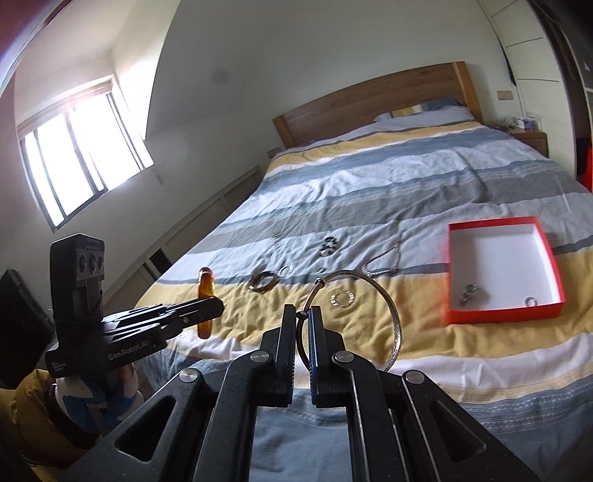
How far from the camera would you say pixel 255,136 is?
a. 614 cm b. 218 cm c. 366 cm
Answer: b
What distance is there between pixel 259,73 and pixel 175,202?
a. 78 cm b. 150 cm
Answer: b
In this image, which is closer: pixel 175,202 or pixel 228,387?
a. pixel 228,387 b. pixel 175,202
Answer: a
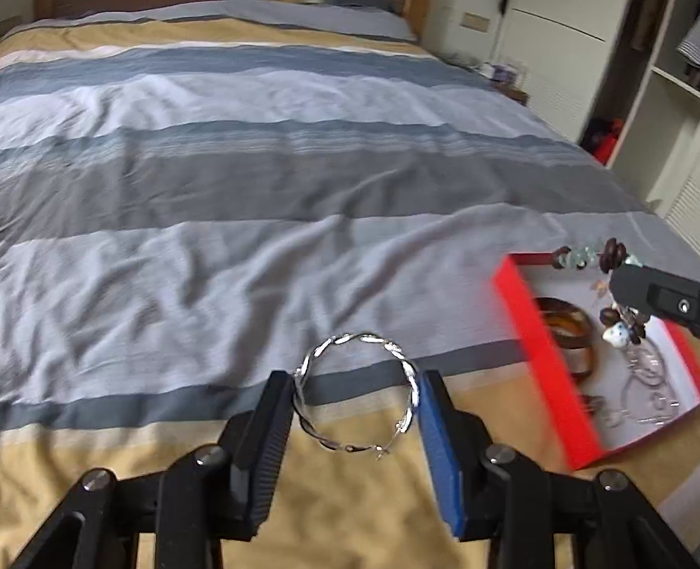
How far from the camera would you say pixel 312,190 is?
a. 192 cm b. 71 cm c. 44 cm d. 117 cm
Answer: c
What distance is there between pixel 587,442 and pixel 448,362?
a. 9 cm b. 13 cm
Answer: b
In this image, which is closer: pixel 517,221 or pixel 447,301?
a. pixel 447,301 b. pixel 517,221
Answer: a
